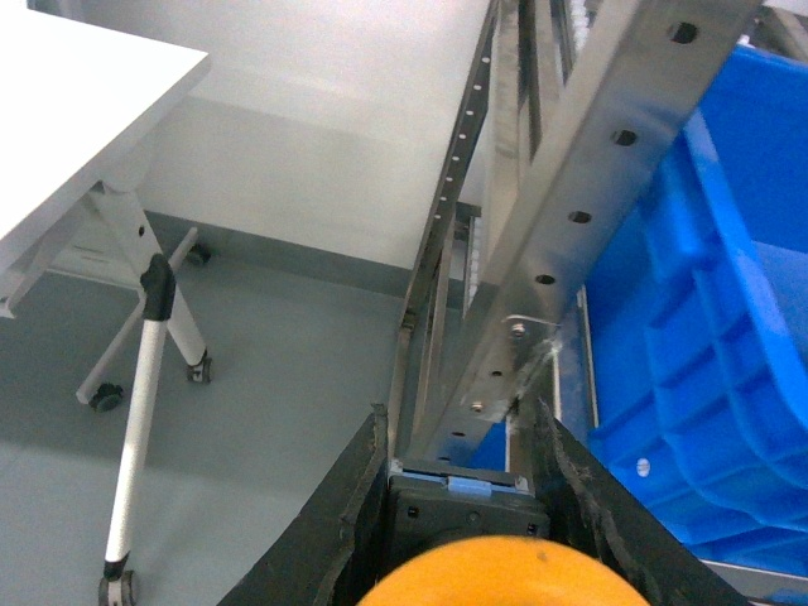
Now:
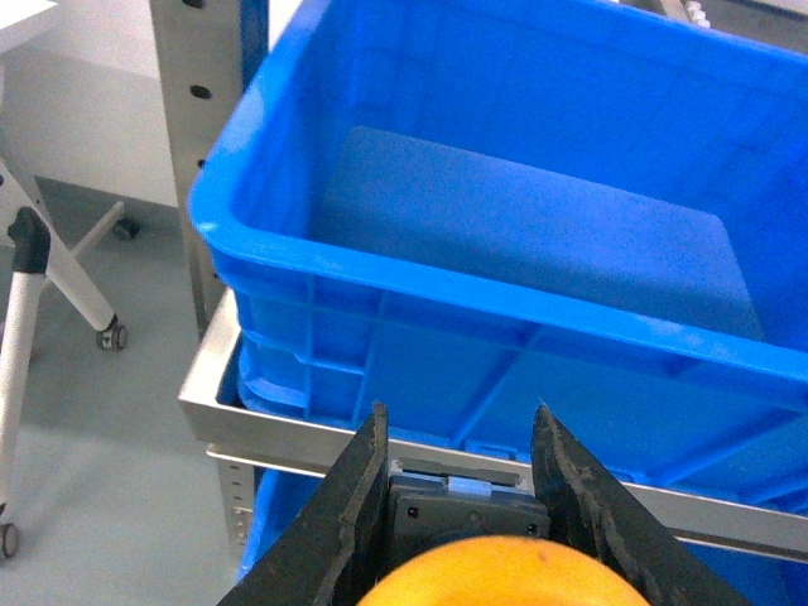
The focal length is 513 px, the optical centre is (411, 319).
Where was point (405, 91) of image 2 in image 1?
hidden
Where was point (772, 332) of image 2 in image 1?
out of view
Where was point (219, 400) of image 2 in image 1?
hidden
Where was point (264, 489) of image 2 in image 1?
hidden
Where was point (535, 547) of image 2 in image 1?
on the gripper
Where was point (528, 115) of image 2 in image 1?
[773, 198]
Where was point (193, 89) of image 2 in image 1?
[579, 217]
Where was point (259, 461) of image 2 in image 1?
hidden
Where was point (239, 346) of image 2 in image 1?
hidden
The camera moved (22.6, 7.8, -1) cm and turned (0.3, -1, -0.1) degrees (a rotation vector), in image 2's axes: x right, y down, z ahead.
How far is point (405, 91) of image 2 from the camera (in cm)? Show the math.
In image 1: hidden, so can't triangulate
Depth ≈ 44.8 cm
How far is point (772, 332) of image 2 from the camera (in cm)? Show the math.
In image 1: out of view, so can't triangulate
Depth ≈ 43.7 cm
